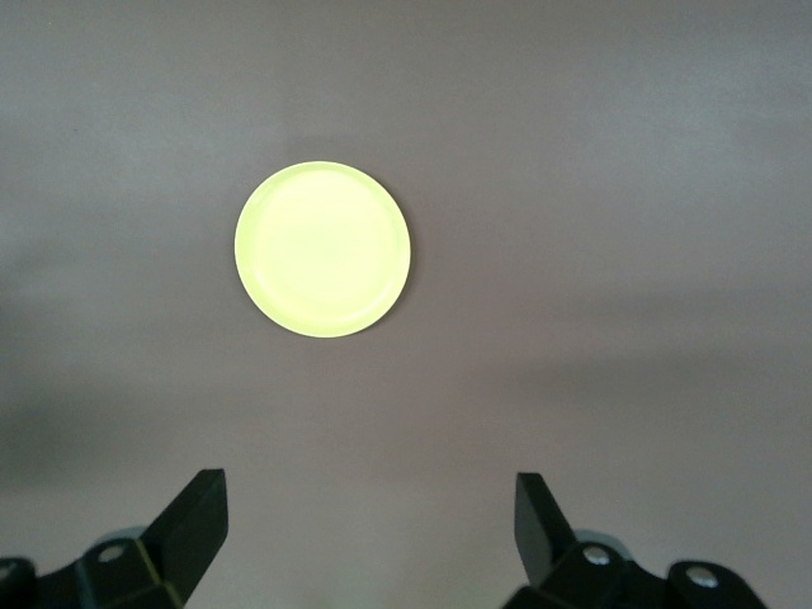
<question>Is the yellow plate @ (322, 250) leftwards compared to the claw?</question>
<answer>Yes.</answer>
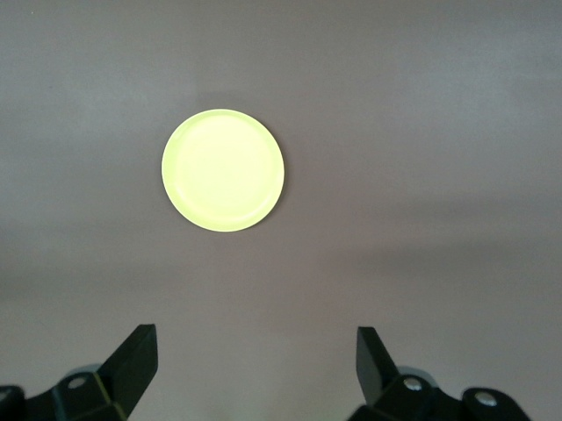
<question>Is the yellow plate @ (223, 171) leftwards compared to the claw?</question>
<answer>Yes.</answer>
